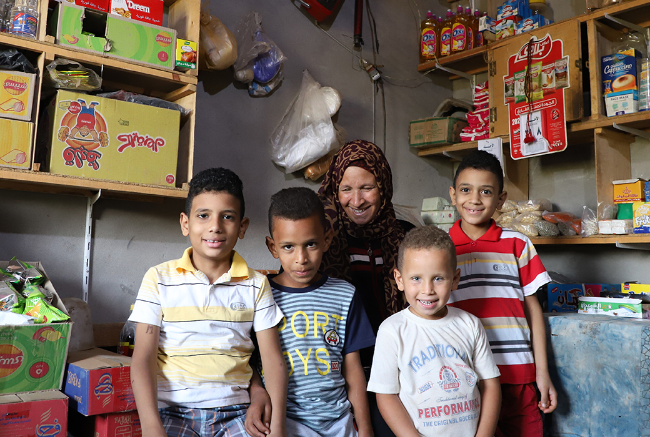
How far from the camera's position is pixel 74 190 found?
2.10 metres

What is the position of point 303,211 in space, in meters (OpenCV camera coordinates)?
(-0.06, -0.02, 1.46)

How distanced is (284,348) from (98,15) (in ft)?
4.73

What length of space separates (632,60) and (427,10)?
1469mm

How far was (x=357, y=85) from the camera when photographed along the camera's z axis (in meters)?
3.17

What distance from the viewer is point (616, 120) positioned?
8.25 feet

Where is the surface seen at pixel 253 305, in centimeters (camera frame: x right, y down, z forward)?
(-19, 23, 140)

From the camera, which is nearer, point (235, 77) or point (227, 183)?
point (227, 183)

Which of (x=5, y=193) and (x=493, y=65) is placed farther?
(x=493, y=65)

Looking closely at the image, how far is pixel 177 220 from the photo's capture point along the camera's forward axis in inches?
95.7

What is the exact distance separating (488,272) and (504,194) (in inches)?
11.5

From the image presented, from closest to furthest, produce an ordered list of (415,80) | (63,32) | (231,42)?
(63,32) → (231,42) → (415,80)

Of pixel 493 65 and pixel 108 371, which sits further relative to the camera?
pixel 493 65

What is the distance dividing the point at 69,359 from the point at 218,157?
1.27 m

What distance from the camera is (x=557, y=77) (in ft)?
8.90

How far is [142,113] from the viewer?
202 centimetres

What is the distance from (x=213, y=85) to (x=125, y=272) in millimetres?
988

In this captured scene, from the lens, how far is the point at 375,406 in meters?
1.53

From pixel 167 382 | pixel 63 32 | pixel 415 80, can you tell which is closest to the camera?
pixel 167 382

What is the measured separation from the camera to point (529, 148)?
2783 mm

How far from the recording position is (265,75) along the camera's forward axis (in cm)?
266

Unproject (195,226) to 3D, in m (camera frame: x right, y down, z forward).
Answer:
(-0.35, 0.02, 1.40)

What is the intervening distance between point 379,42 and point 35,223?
2237 mm
